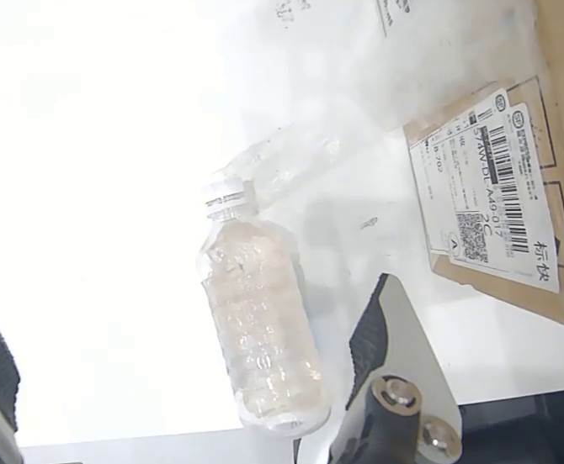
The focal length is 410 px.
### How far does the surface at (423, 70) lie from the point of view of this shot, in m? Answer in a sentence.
The camera is separated from the surface at (423, 70) by 0.227 m.

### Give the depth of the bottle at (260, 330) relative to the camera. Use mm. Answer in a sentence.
The distance between the lens and the bottle at (260, 330) is 284 mm.

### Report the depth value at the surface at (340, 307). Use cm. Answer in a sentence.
From the viewpoint of this photo, the surface at (340, 307) is 32.4 cm away.

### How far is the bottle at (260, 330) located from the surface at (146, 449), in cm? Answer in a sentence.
As the crow flies, the bottle at (260, 330) to the surface at (146, 449) is 91.1 cm.

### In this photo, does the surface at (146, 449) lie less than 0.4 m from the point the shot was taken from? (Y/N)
N

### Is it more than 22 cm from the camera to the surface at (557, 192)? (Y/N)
N

